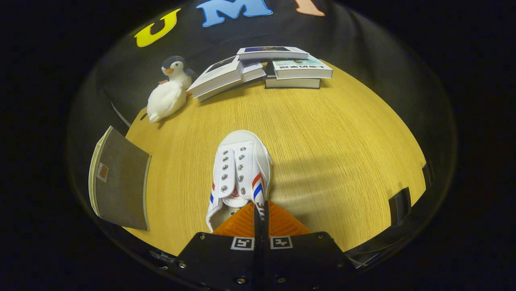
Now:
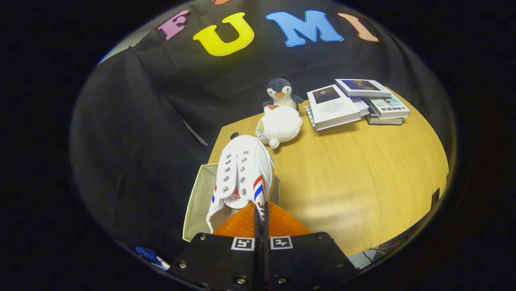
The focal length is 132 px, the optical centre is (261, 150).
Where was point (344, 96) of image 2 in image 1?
[235, 61]
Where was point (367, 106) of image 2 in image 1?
[260, 67]
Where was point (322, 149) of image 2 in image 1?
[193, 119]
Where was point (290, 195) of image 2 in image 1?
[156, 171]
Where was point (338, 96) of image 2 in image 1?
[231, 62]
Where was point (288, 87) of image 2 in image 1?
[178, 62]
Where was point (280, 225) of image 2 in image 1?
on the gripper
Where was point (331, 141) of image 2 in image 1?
[206, 110]
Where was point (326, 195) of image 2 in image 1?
[182, 172]
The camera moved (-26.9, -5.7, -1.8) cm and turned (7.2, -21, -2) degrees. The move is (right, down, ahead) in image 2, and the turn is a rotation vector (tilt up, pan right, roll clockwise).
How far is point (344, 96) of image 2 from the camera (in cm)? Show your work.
In image 1: (235, 61)
Lens distortion: too large to triangulate
Depth ≈ 41.5 cm
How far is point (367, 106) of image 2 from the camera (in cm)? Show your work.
In image 1: (260, 67)
Lens distortion: too large to triangulate
Depth ≈ 35.8 cm
